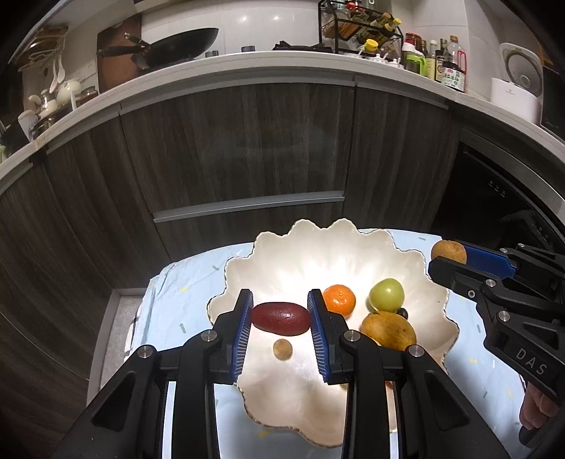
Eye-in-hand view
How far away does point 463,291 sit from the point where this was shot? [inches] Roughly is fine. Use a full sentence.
Seen from the camera, point 463,291 lies at a depth of 3 in.
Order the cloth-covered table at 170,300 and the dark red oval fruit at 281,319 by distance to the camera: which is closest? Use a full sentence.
For the cloth-covered table at 170,300 versus the dark red oval fruit at 281,319, closer to the camera is the dark red oval fruit.
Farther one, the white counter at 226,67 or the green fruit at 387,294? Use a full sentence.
As for the white counter at 226,67 and the green fruit at 387,294, the farther away is the white counter.
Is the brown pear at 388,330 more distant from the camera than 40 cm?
No.
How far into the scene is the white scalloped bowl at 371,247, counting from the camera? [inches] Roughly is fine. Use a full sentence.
The depth of the white scalloped bowl at 371,247 is 12 in.
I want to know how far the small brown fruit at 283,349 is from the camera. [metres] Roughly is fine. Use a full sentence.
From the lens, the small brown fruit at 283,349 is about 0.22 m away.
